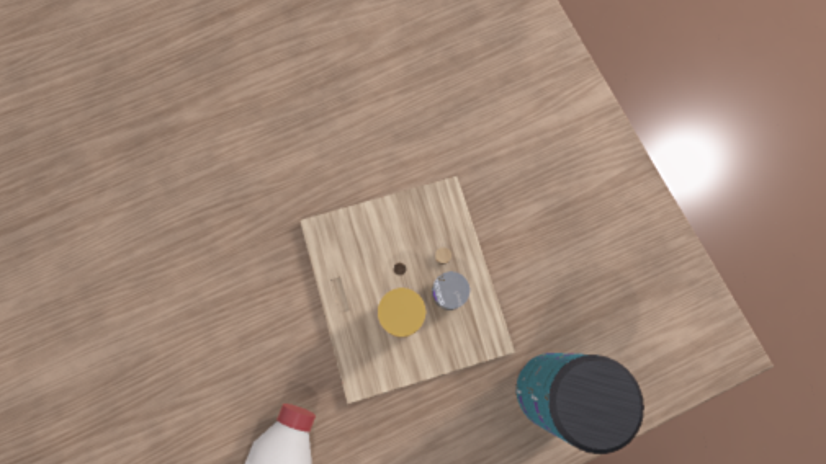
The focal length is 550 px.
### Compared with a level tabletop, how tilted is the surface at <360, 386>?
0 deg.

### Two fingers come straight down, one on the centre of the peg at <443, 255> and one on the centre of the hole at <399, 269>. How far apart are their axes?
42 millimeters.

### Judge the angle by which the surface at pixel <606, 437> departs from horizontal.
0 deg.

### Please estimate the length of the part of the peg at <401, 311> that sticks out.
56 millimeters.

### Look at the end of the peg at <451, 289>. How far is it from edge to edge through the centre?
33 millimeters.

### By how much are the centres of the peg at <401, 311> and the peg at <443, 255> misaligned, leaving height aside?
67 millimeters.

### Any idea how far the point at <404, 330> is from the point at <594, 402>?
151 millimeters.

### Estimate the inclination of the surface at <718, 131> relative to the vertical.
90 deg.

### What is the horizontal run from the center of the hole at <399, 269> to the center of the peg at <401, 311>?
43 millimeters.

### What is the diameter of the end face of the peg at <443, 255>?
15 millimeters.

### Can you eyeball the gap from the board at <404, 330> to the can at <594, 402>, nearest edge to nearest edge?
14 millimeters.

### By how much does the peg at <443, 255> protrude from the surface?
7 millimeters.

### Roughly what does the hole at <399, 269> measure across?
12 millimeters.

